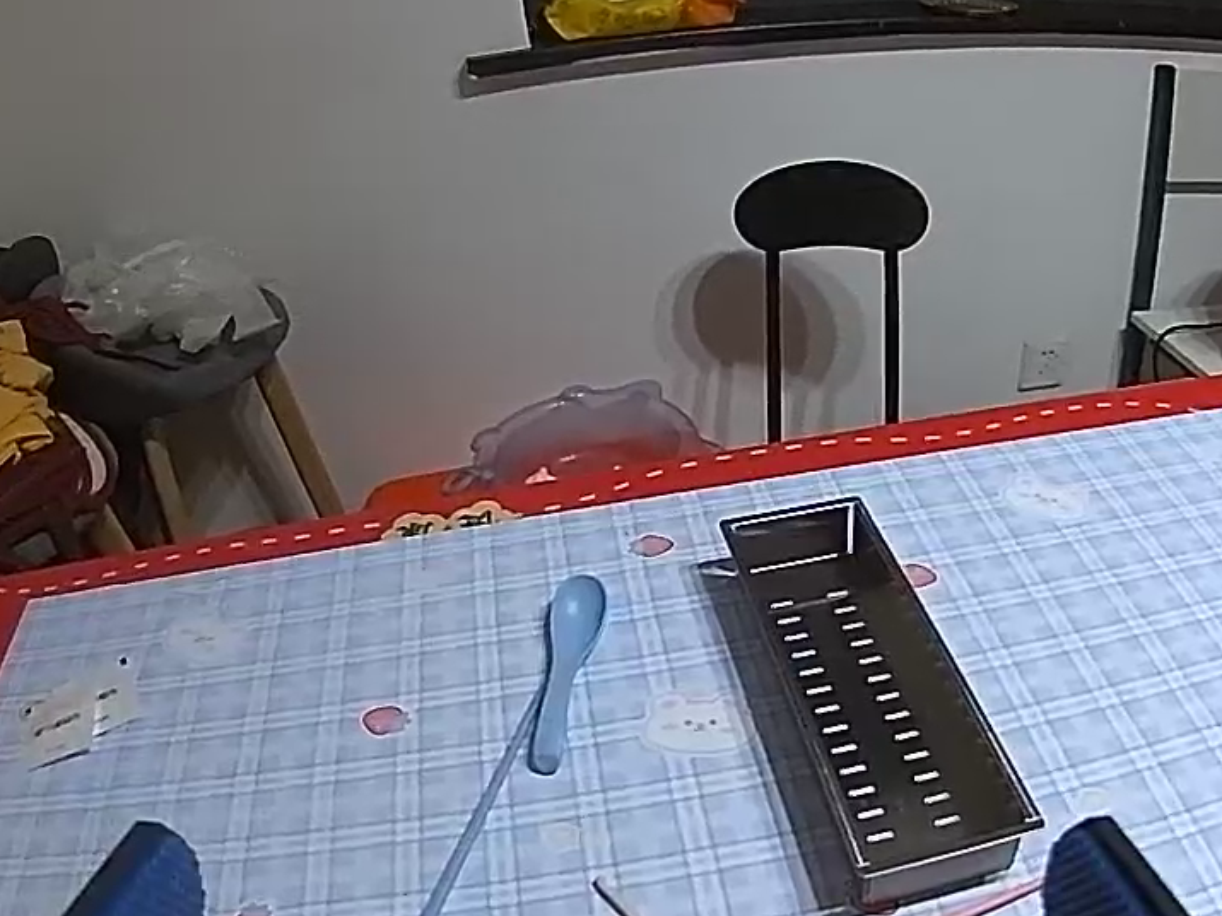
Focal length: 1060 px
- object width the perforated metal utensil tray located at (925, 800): 98 mm
